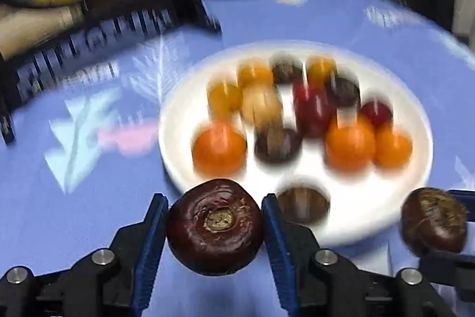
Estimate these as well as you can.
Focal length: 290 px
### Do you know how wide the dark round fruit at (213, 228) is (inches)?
1.5 inches

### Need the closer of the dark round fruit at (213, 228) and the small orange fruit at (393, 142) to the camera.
the dark round fruit

